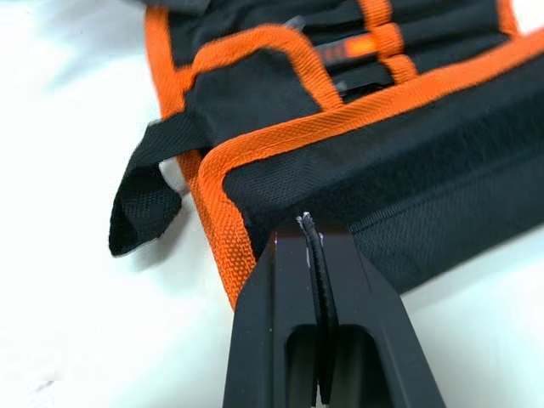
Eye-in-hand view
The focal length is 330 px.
Question: Which of the loose black strap at pixel x=144, y=199 and the point at x=345, y=72 is the camera farther from?
Answer: The point at x=345, y=72

Question: So which is further, the point at x=144, y=55 or the point at x=484, y=360?
Answer: The point at x=144, y=55

Question: how far apart the point at x=484, y=360 and the loose black strap at pixel x=144, y=199
In inches, please. Round it.
Answer: 5 inches

Question: Along the viewing direction, how far away is the point at x=41, y=378 (inches)? Round it.
Answer: 4 inches

Question: How far off is the point at x=167, y=254 from whoever took this picture (inches)? Round it.
Answer: 5 inches

Question: I want to know how far the point at x=345, y=72 is from the point at x=41, y=378. In inches, please. Round it.
Answer: 6 inches

